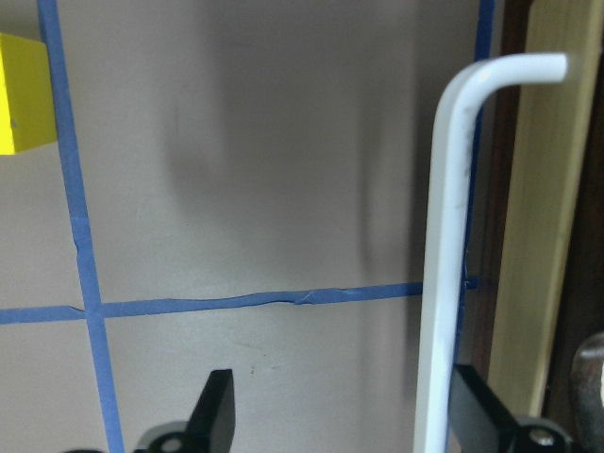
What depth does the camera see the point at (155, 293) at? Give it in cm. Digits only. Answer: 27.5
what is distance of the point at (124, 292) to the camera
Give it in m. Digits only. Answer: 0.271
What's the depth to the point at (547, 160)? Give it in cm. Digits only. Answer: 12.2
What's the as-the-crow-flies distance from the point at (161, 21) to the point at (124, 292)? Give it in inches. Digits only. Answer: 6.2
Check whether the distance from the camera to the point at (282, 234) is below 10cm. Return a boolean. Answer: False
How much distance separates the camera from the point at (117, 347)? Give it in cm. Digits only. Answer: 28.1
